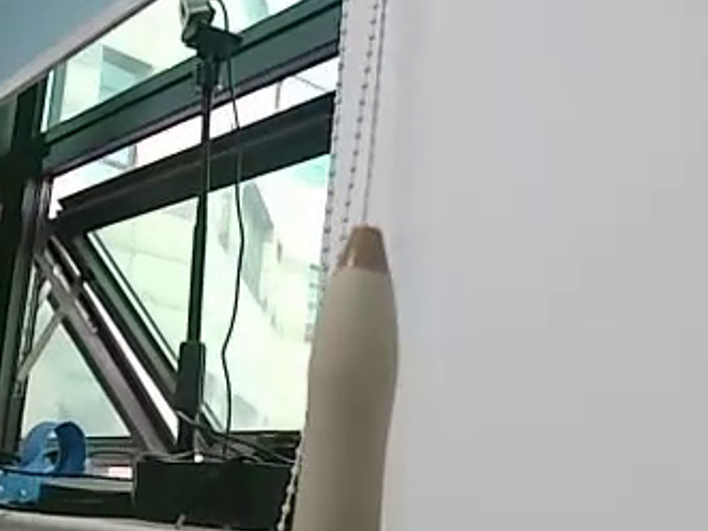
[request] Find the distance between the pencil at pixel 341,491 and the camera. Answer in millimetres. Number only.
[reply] 120
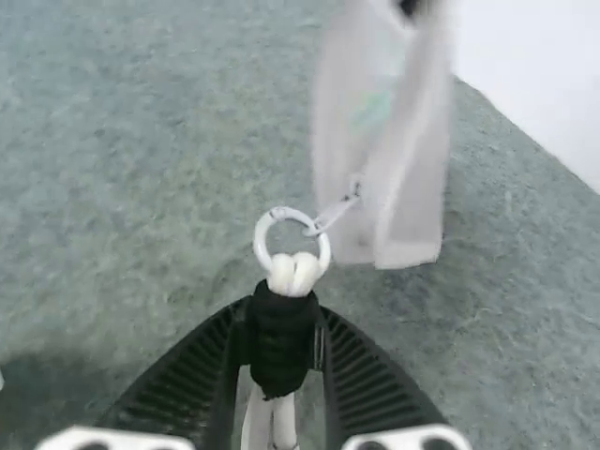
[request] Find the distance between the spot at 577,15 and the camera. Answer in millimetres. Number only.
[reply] 372
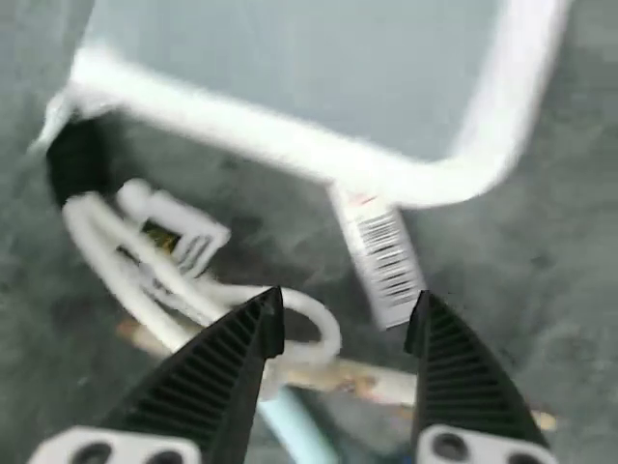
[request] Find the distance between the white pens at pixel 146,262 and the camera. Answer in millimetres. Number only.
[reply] 148
